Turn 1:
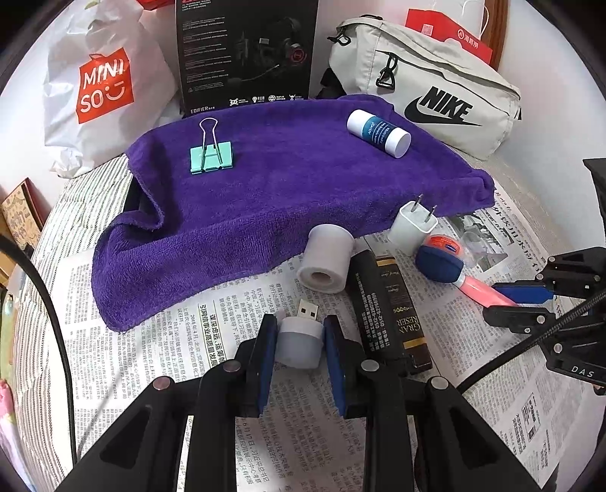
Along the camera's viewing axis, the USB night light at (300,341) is 10.6 cm out.
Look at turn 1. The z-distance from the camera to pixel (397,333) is 11.2 cm.
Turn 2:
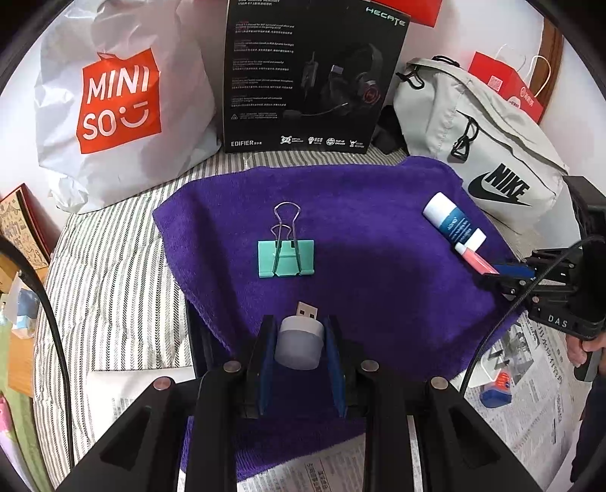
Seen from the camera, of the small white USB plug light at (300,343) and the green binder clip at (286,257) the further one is the green binder clip.
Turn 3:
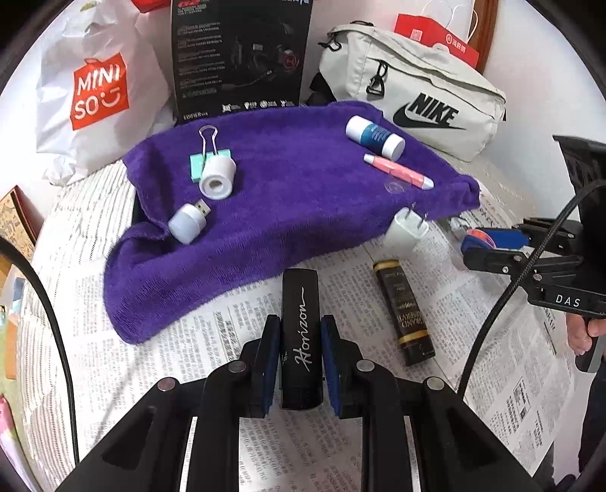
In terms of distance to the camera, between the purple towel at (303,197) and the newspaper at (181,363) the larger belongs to the purple towel.
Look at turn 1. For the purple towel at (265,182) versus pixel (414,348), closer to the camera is pixel (414,348).
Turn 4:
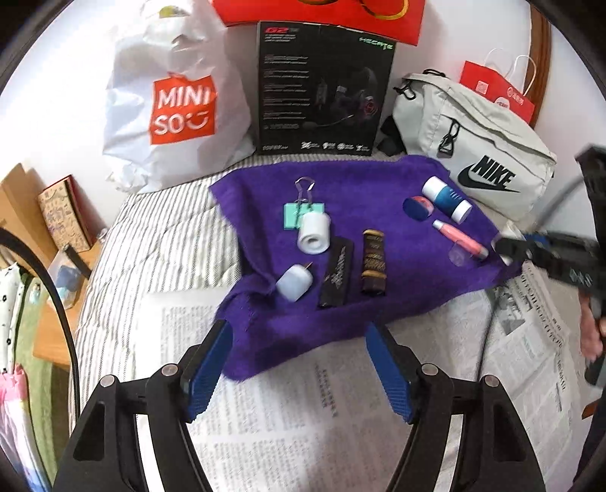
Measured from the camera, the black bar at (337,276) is 19.9 cm away.
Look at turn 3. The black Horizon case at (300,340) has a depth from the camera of 11.2 cm.
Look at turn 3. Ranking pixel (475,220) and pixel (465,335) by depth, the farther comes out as pixel (475,220).
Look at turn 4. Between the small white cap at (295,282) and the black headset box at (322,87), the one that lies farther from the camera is the black headset box.
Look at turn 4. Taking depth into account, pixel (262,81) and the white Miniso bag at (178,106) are 13.2 cm apart.
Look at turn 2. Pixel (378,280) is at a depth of 18.4 cm.
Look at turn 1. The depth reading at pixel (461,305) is 13.8 cm.
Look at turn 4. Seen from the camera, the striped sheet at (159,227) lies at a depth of 25.2 cm.
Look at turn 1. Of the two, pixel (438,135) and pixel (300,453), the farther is pixel (438,135).
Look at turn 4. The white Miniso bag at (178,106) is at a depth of 19.8 cm.
